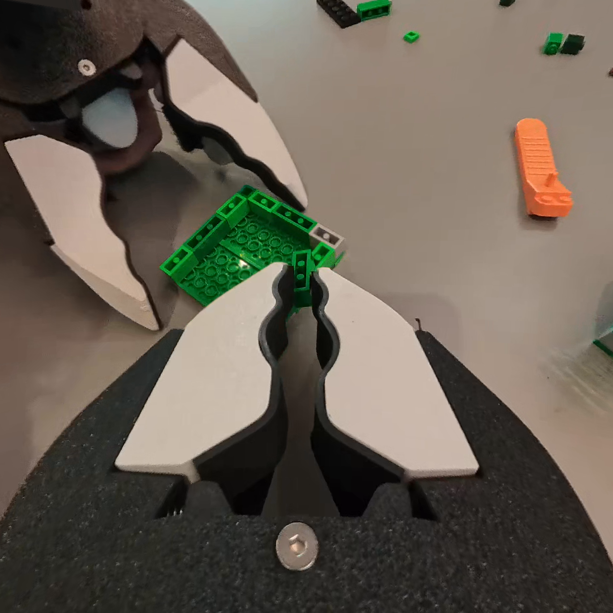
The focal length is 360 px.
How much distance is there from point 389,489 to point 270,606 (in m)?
0.03

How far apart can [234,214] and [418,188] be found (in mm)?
104

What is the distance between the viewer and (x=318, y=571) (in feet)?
0.16

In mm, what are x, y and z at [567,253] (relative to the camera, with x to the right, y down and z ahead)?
(127, -26, 177)

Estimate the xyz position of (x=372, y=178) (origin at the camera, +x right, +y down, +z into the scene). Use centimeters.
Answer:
(3.8, -7.5, 20.8)

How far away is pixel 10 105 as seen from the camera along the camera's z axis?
13.2 centimetres

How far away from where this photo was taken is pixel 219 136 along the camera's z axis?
0.17m

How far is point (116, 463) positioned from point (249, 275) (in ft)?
0.40

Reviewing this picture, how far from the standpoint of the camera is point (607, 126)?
8.24 inches

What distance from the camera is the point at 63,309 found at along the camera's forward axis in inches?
7.37

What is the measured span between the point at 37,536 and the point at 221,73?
0.582 ft

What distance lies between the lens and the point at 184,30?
0.15 meters

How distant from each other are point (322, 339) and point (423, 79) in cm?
22.7

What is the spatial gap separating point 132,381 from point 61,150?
11.6 centimetres

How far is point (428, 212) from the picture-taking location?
19.4cm

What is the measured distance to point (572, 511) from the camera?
0.06 meters

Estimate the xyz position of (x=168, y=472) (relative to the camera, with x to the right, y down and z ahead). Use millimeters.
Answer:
(-24, 28, 63)

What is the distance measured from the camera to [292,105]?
242mm
